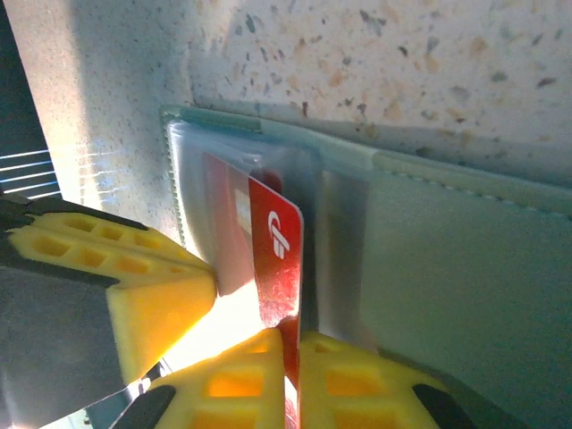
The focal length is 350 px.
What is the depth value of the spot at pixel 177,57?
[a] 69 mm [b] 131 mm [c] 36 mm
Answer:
b
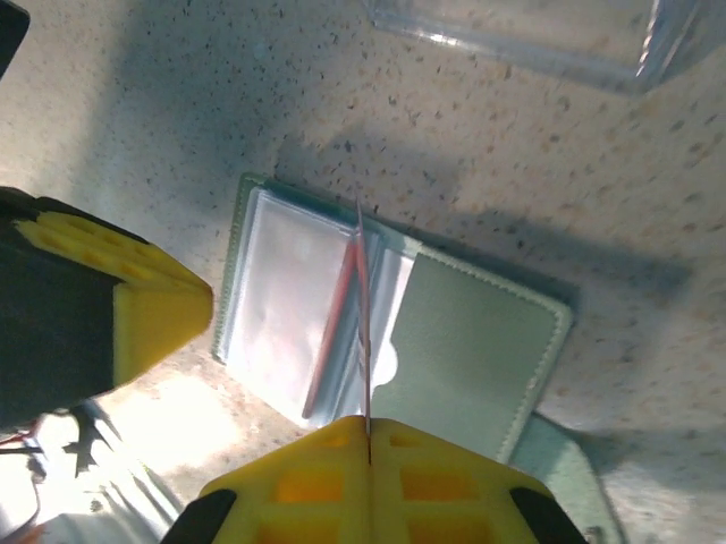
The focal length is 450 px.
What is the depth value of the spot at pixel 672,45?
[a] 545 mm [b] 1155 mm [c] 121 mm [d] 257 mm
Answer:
c
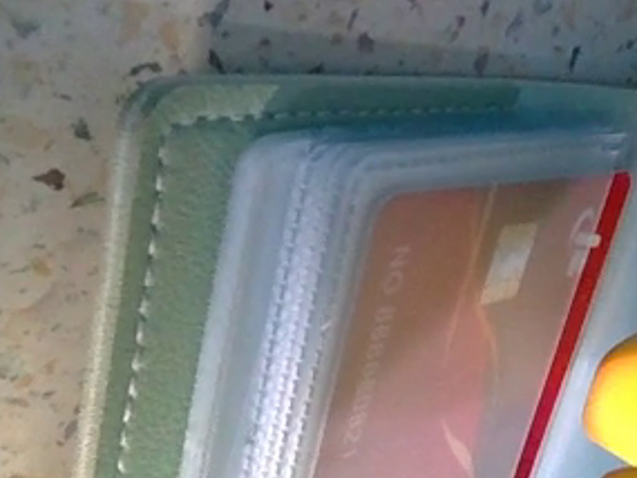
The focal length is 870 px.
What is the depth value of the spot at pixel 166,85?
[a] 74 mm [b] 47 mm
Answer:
a
